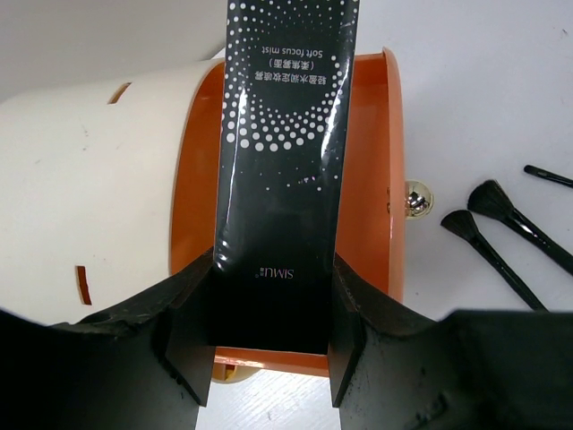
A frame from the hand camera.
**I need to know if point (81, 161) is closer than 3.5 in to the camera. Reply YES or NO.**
NO

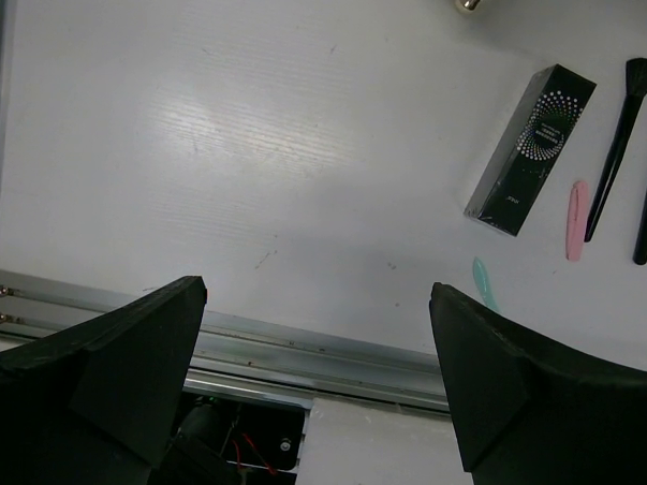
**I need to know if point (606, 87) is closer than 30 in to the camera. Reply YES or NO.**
YES

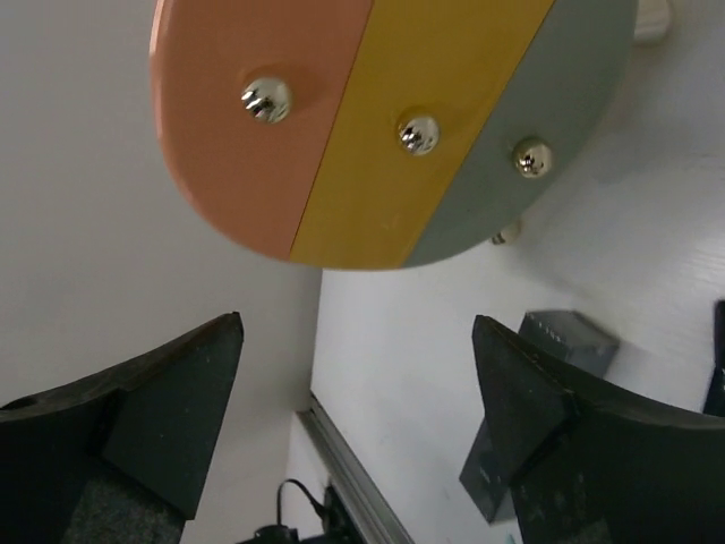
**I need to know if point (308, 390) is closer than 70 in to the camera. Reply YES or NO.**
YES

